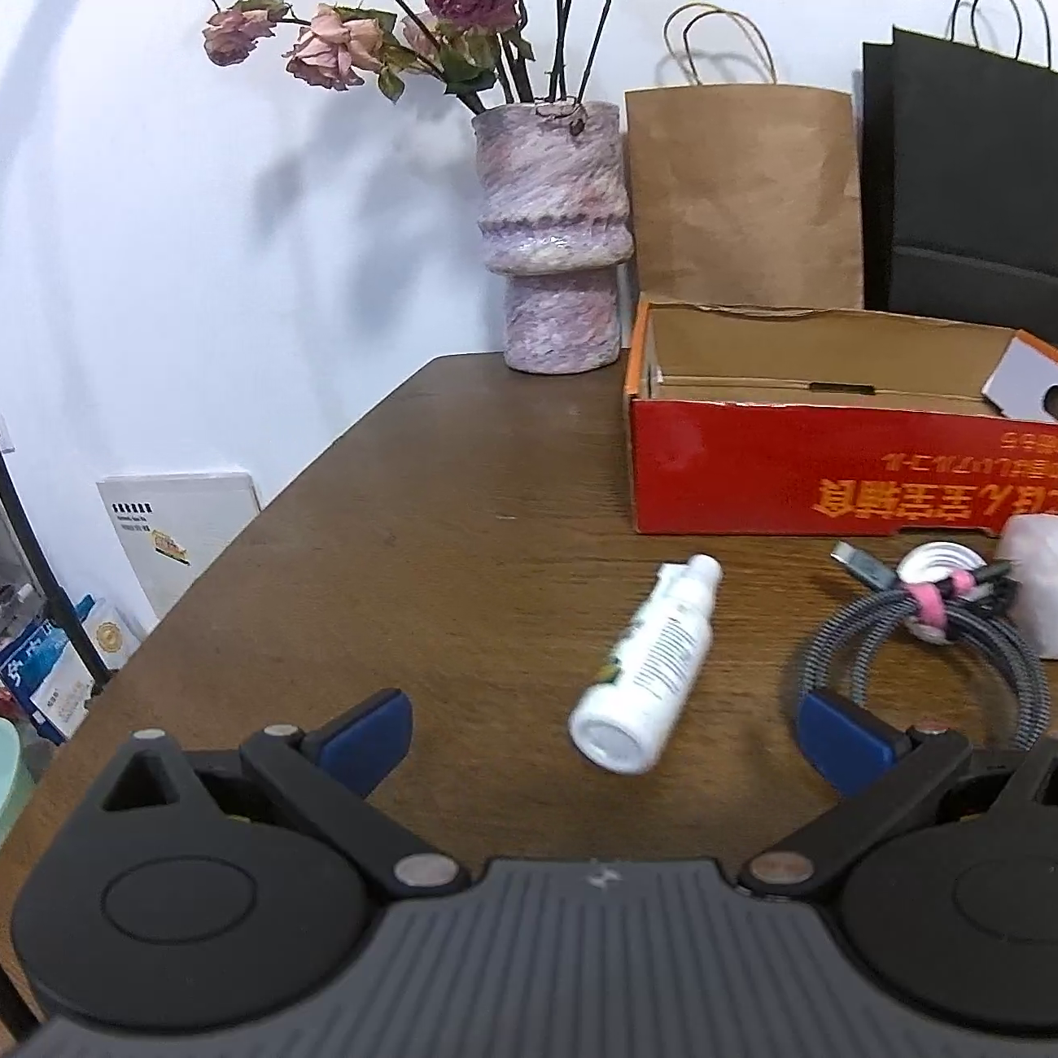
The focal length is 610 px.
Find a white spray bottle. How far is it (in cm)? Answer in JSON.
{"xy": [651, 652], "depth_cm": 19.1}
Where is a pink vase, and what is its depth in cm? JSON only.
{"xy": [557, 237], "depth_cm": 44.3}
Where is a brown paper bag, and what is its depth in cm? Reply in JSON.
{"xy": [745, 196], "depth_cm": 45.5}
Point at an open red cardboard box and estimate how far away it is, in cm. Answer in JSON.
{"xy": [854, 473], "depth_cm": 26.6}
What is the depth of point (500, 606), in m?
0.259
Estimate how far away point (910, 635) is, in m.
0.227
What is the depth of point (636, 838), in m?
0.164
